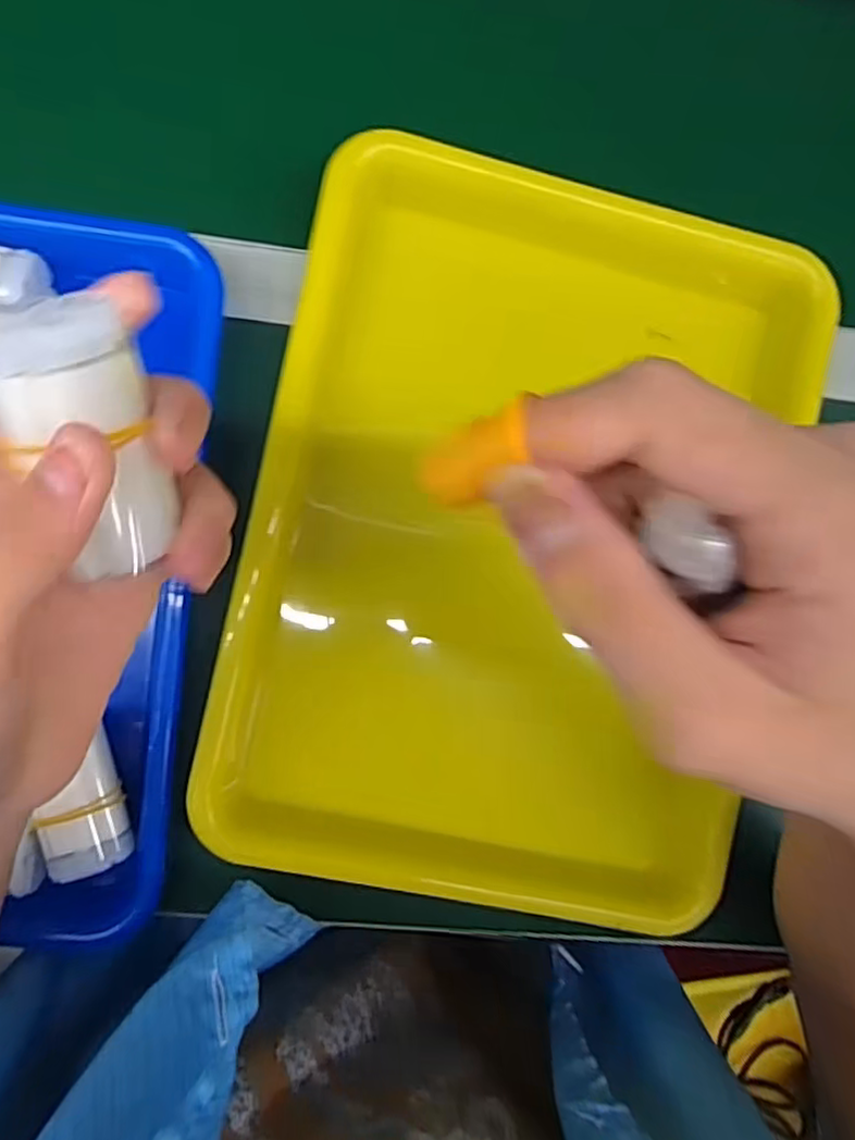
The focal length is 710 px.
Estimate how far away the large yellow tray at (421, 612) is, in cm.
34.9
